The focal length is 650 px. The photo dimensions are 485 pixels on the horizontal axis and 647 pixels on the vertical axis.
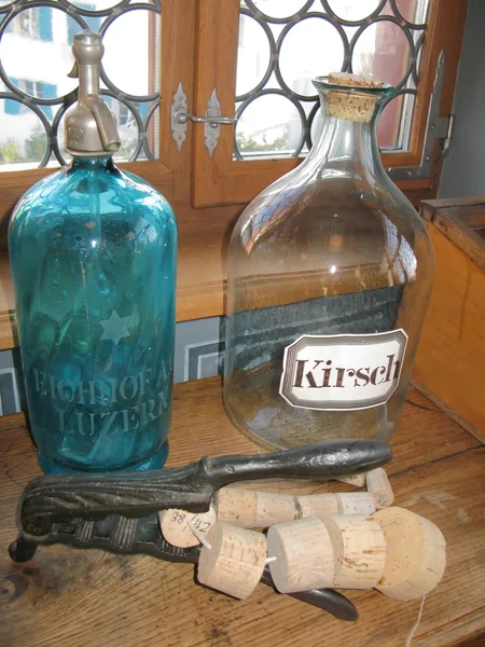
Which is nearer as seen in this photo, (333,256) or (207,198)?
(333,256)

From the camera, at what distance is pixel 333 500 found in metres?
0.48

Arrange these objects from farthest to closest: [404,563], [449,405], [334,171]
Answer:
[449,405]
[334,171]
[404,563]

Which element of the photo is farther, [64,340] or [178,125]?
[178,125]

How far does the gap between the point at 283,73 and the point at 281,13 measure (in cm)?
7

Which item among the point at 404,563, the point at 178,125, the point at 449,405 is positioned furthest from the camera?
the point at 178,125

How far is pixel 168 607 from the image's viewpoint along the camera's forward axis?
421 millimetres

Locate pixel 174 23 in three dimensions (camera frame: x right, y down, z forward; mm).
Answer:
(-77, -338, 730)

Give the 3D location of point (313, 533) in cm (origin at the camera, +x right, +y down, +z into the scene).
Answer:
(5, 14, 42)

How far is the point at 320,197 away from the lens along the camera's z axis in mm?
560

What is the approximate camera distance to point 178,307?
2.25 feet

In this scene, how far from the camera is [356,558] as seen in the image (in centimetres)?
41

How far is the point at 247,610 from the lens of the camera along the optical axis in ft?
1.39

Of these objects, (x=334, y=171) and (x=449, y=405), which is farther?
(x=449, y=405)

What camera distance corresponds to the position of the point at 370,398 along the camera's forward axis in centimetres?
54

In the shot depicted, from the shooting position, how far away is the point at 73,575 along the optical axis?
441 mm

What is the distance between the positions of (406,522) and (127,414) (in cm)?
22

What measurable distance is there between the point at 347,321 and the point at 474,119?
1.61ft

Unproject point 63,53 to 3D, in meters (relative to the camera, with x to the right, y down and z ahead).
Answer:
(-0.20, -0.30, 0.71)

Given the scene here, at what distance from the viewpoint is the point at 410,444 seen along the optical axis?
1.97 ft

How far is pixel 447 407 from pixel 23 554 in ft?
1.38

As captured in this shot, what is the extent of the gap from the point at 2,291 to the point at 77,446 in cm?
24

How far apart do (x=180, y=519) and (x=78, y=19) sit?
1.80 ft
